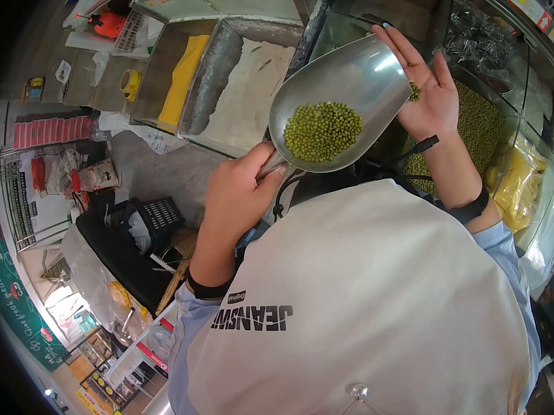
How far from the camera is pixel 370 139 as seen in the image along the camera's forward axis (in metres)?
0.22

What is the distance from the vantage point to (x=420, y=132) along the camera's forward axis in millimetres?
187

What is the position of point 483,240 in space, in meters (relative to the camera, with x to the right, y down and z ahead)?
(0.253, 0.047, 0.169)

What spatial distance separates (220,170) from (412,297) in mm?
209

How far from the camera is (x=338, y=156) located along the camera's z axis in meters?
0.25

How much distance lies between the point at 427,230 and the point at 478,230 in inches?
5.45

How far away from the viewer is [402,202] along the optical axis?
166 mm

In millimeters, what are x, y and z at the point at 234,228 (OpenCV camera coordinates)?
(-45, 22, 225)

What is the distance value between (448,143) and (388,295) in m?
0.18

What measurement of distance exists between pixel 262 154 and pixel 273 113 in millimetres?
51

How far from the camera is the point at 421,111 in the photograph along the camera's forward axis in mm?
180

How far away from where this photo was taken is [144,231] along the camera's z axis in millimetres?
1411

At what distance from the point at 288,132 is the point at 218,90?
0.55 metres

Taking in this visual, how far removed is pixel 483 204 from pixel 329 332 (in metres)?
0.24

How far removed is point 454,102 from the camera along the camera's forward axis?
0.15 meters

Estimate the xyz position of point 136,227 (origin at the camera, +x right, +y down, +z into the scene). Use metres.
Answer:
(-1.119, 0.171, 1.421)

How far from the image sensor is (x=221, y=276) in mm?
237

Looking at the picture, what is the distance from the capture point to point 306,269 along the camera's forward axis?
15.1cm
